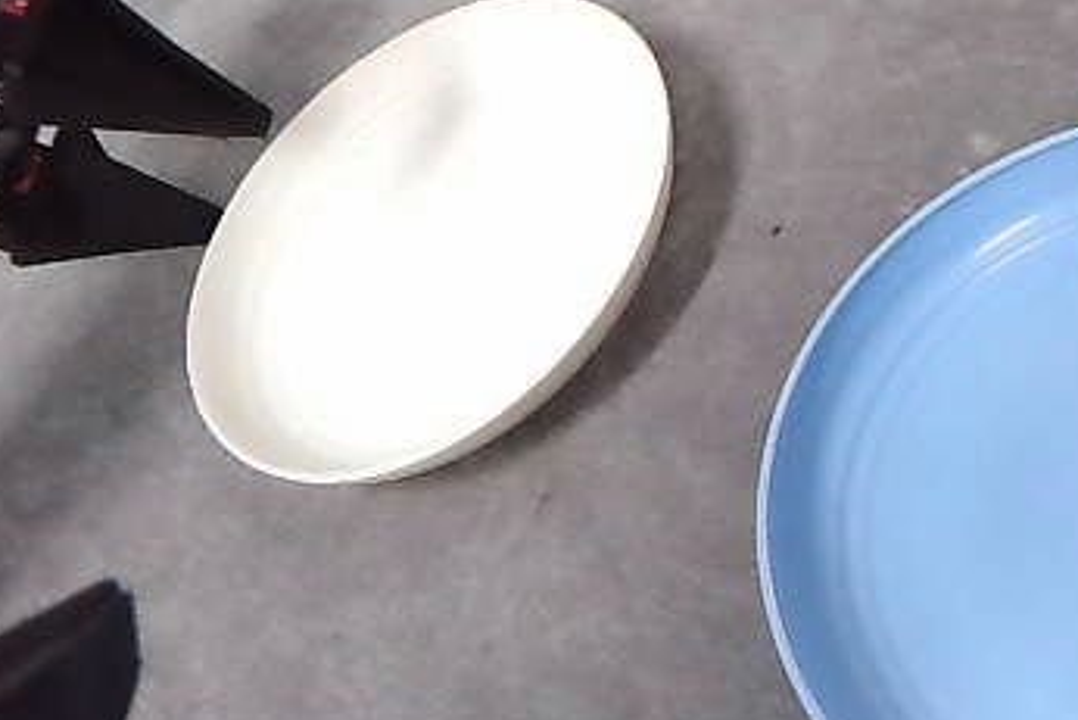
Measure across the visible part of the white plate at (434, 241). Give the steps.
True size: about 19.5 cm
Edges: (232, 446), (640, 38)
Apparent size = sqrt((640 - 232)^2 + (446 - 38)^2) = 577 px
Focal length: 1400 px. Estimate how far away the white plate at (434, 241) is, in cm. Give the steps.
Depth = focal length * true size / apparent size = 1400 * 19.5 / 577 = 47.3 cm
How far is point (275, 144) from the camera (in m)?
0.553
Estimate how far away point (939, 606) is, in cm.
34.4
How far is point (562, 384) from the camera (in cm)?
44.8
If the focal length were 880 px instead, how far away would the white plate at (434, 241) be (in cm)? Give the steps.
Depth = focal length * true size / apparent size = 880 * 19.5 / 577 = 29.7 cm
